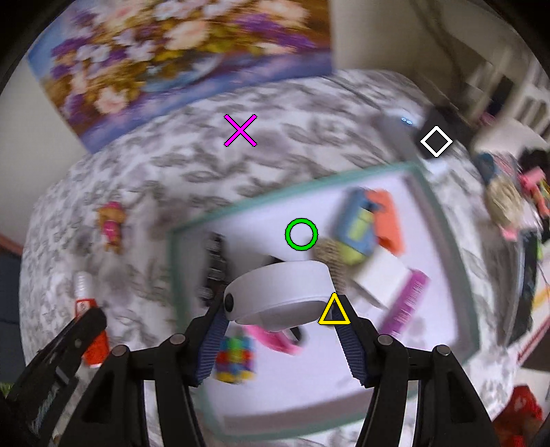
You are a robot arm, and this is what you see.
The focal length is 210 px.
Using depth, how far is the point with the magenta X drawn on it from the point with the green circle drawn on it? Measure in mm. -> 185
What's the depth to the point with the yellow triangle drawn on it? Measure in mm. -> 114
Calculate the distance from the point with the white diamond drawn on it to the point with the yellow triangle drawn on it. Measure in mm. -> 216
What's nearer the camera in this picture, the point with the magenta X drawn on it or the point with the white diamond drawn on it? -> point with the white diamond drawn on it
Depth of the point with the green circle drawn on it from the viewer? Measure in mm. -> 218
